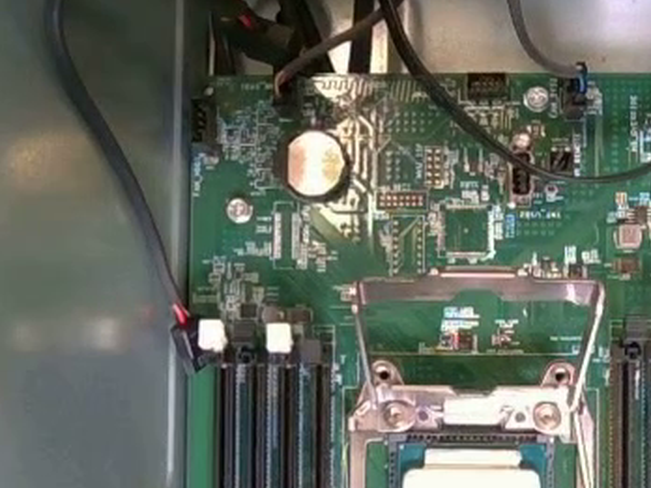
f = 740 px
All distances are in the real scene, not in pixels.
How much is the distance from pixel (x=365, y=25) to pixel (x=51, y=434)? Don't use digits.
fourteen centimetres

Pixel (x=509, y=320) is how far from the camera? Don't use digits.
twenty-three centimetres

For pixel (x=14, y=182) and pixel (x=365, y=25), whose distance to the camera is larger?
pixel (x=365, y=25)

